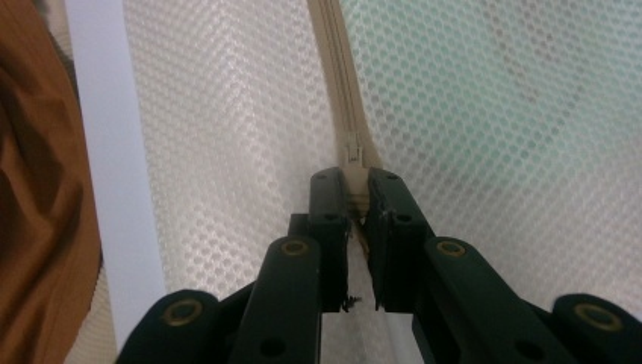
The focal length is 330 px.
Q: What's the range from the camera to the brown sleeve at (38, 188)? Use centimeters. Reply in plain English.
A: Approximately 19.4 cm.
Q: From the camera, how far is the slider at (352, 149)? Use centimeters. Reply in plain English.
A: I'd estimate 10.7 cm.
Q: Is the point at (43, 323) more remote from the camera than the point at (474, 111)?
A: Yes.
